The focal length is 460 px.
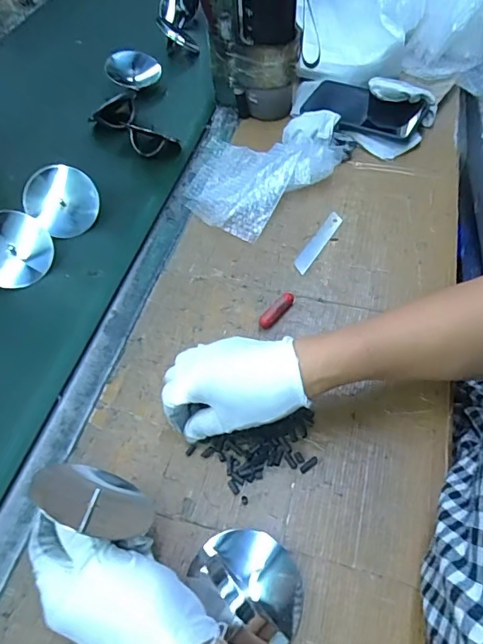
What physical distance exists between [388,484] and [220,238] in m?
0.320

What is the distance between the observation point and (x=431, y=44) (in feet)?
2.329

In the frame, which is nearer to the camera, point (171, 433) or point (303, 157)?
point (171, 433)

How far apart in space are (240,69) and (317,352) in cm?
46.6

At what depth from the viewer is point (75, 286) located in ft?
1.706

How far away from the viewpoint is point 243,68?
24.77 inches

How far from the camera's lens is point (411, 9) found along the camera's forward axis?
0.693 m

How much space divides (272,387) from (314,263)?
21.5 centimetres

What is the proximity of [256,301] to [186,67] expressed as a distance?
55.6 centimetres

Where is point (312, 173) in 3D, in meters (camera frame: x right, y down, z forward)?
(0.088, -0.184, 0.570)

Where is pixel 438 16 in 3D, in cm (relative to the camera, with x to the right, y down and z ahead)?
(29.4, -45.4, 68.6)

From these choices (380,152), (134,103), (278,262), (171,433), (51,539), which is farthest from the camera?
(134,103)

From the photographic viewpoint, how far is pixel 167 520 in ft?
1.211

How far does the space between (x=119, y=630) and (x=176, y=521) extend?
107mm

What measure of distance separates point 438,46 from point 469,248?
12.73 inches

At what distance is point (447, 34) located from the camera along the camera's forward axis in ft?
2.243

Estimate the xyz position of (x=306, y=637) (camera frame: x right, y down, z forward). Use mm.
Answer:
(45, 220, 320)

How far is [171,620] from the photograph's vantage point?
0.867 ft

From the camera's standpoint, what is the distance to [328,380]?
34.8 cm

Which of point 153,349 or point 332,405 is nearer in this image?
point 332,405

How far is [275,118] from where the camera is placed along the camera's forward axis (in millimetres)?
692

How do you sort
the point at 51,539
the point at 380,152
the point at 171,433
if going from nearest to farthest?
the point at 51,539
the point at 171,433
the point at 380,152
